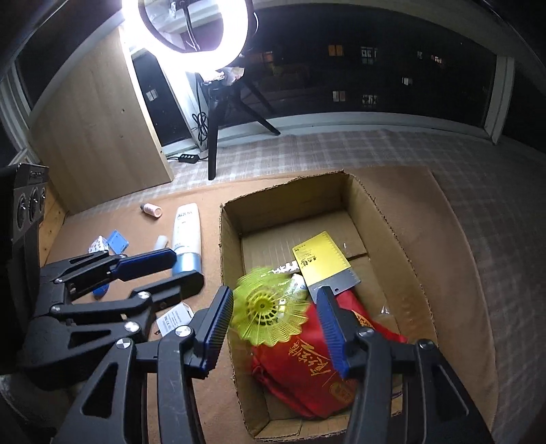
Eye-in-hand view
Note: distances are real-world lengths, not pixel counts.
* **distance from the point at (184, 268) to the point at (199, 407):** 0.181 meters
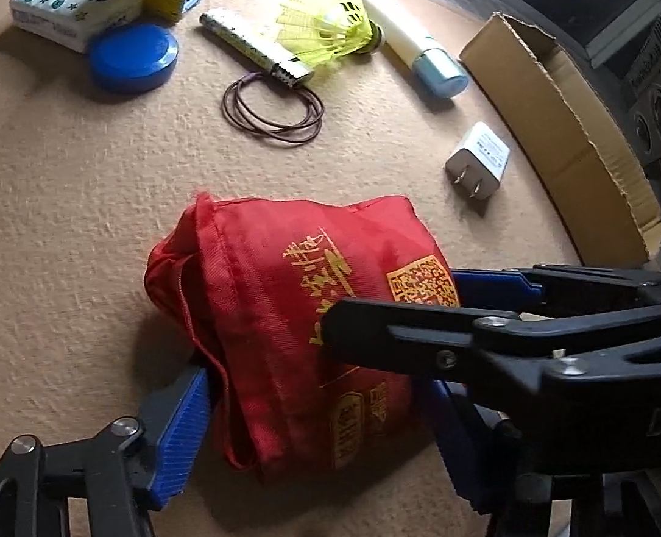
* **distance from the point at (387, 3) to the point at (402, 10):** 0.015 meters
